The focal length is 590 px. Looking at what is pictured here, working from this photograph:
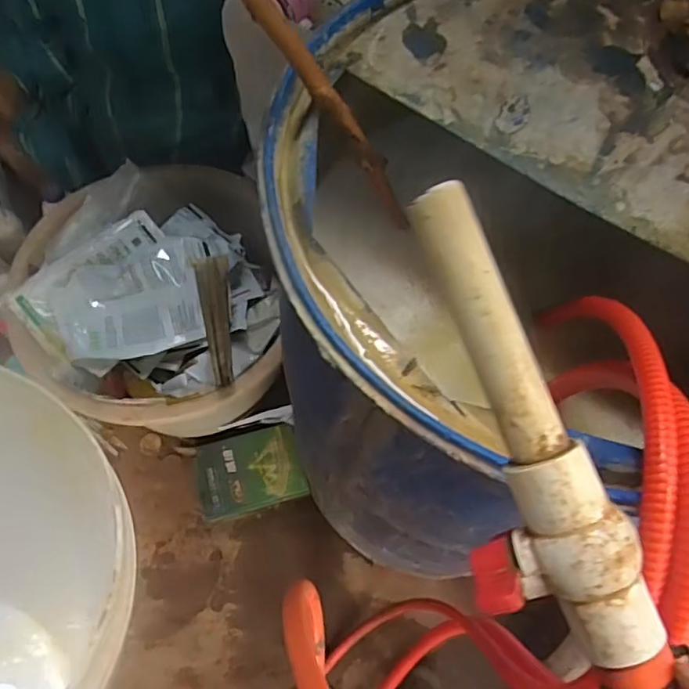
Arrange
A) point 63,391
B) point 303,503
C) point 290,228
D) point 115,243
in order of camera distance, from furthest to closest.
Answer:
point 303,503
point 115,243
point 63,391
point 290,228

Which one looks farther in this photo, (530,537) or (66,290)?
(66,290)

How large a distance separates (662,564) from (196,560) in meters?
1.02

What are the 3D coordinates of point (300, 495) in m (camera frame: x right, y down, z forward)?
(-0.089, 0.303, 1.182)

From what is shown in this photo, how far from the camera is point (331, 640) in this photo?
114.1 centimetres

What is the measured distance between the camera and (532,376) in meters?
0.25

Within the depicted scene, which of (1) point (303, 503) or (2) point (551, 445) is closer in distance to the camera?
(2) point (551, 445)

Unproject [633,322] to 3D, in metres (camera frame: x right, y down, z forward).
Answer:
(0.221, -0.017, 0.450)

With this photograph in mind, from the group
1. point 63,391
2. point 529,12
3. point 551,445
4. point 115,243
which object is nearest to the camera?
point 551,445

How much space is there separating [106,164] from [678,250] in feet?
3.50

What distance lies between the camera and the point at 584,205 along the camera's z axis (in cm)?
49.6

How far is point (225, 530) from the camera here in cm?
122.3

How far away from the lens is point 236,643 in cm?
113.2

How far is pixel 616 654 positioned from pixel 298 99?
472mm

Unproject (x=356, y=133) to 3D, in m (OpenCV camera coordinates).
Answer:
(0.011, -0.194, 0.541)

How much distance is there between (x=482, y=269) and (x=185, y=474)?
1.17 m

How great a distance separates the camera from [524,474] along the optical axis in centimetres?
24.4

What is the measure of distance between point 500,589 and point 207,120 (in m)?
0.98

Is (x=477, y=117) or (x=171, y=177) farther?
(x=171, y=177)

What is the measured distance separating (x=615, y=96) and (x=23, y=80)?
1.16 meters

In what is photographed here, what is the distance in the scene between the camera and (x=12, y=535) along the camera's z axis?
1.955 ft

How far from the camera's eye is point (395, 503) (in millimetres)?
612

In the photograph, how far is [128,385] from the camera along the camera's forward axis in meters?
1.06
